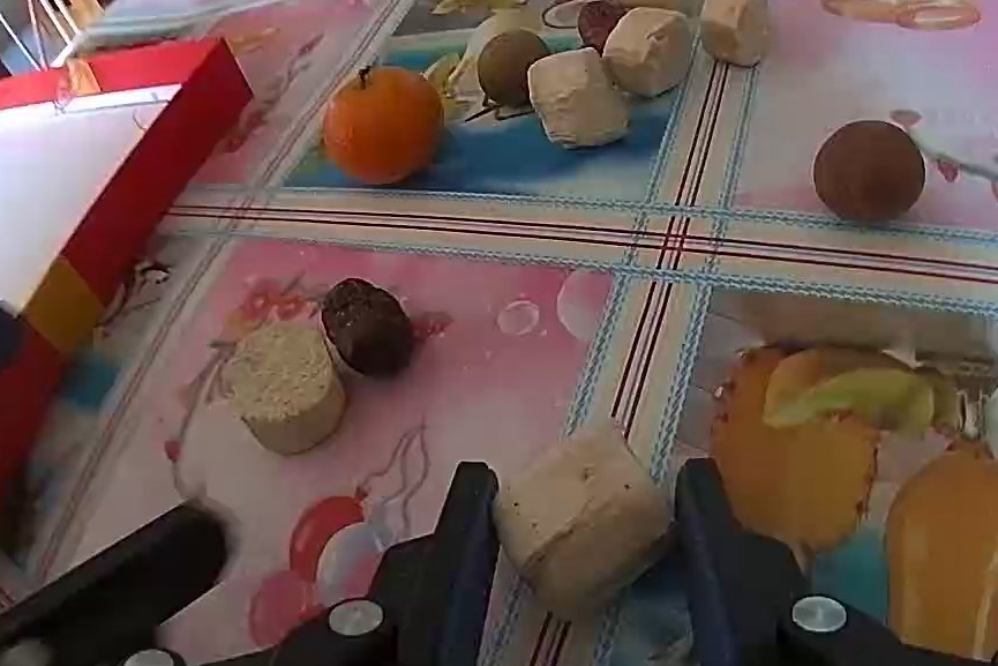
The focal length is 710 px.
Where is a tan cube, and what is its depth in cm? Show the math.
Pixel: (584, 519)
Endpoints: (520, 571), (647, 473)
Span in pixels = sqrt((647 - 520)**2 + (571 - 473)**2) = 160 px
Physical span ~ 2.5 cm
Distance = focal length * physical span / span in pixels = 710 * 2.5 / 160 = 11.1 cm
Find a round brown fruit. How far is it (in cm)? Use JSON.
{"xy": [867, 171], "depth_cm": 14.5}
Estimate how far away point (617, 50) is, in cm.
18.4
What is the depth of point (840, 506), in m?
0.120
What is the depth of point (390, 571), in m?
0.087
